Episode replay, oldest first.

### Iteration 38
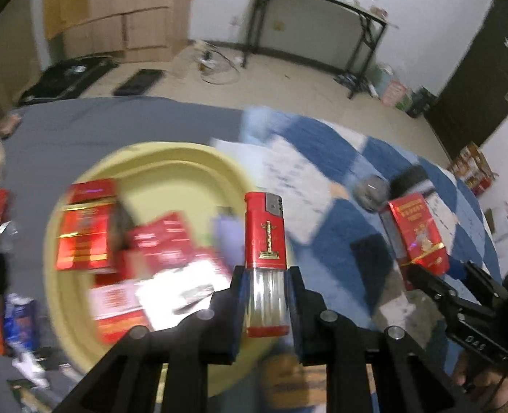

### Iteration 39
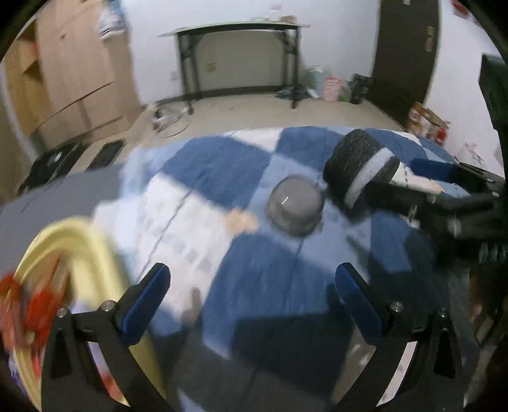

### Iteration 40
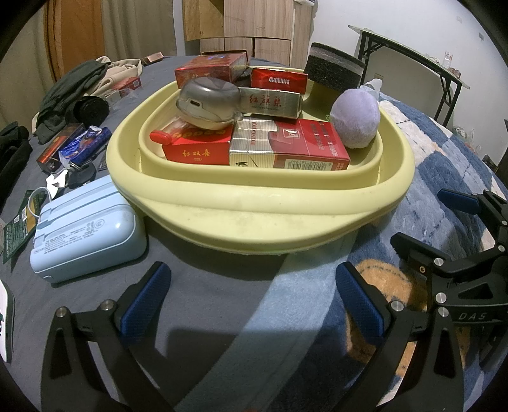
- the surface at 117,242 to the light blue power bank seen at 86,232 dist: 25 mm
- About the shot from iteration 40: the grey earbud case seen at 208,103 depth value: 113 mm
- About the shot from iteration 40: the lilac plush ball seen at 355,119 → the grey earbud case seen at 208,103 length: 117 mm
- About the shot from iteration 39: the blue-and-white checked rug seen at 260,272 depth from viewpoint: 147 mm
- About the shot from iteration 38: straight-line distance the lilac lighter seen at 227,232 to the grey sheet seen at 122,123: 283 mm
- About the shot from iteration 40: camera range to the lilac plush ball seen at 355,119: 131 mm
